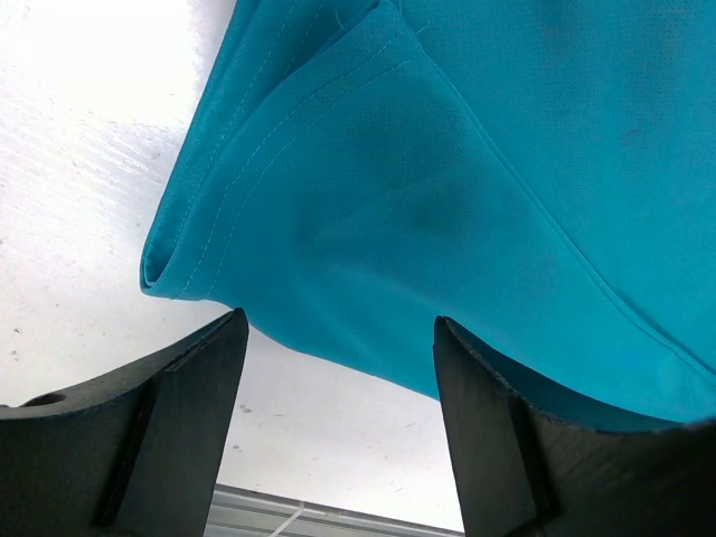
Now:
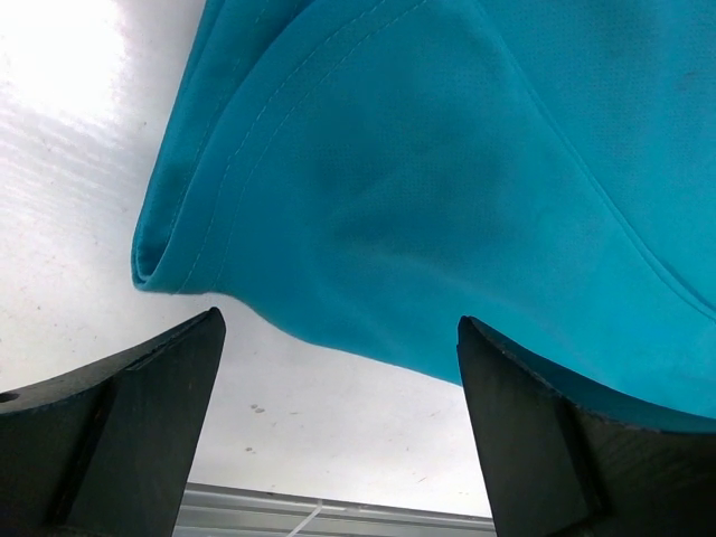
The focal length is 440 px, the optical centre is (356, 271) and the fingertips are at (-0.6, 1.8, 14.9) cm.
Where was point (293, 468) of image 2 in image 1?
[277, 468]
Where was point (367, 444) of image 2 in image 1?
[347, 450]
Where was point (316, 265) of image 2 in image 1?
[301, 281]
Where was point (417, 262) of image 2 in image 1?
[393, 282]
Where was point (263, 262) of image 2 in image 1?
[254, 275]
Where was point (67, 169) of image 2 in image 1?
[92, 189]
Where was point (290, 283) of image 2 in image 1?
[277, 295]
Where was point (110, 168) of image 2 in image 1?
[127, 189]
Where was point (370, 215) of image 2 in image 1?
[350, 239]
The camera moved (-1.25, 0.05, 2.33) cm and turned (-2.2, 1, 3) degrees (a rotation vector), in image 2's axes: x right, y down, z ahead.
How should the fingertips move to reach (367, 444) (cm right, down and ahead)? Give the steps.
Match in image 1: (347, 450)
Lens distortion: small
Without the rotation = (347, 450) rotated by (2.2, -1, -3) degrees = (348, 431)
Shift in x = 348 - 367 = -19 px
Pixels from centre = 348 - 356 = -8 px
Depth = (focal length · move right - pixels from centre · move ahead) / shift = (440 · (-1.25) - (-8) · 2.33) / (-19) = (-550 - (-18.64)) / (-19) = -531.36 / (-19) = 28.0 cm
Right of the camera = (x - centre x) · depth / focal length = (367 - 356) · 28.0 / 440 = 0.7 cm
Down from the camera = (y - centre y) · depth / focal length = (444 - 271) · 28.0 / 440 = 11.0 cm
From the fingertips = (right, down, depth) - fingertips = (0.7, 11.0, 28.0) - (-0.6, 1.8, 14.9) = (1.3, 9.2, 13.1) cm
Would closing now pinch that exact spot? no
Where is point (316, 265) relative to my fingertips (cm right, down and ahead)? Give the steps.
Match in image 1: (301, 281)
Lens distortion: small
Without the rotation = (301, 281) rotated by (2.2, -1, -3) degrees = (293, 267)
Shift in x = 293 - 316 = -23 px
Pixels from centre = 293 - 356 = -63 px
Depth = (focal length · move right - pixels from centre · move ahead) / shift = (440 · (-1.25) - (-63) · 2.33) / (-23) = (-550 - (-146.79)) / (-23) = -403.21 / (-23) = 17.5 cm
Right of the camera = (x - centre x) · depth / focal length = (316 - 356) · 17.5 / 440 = -1.6 cm
Down from the camera = (y - centre y) · depth / focal length = (265 - 271) · 17.5 / 440 = -0.2 cm
From the fingertips = (right, down, depth) - fingertips = (-1.6, -0.2, 17.5) - (-0.6, 1.8, 14.9) = (-1.0, -2.0, 2.6) cm
Would closing now pinch that exact spot? no
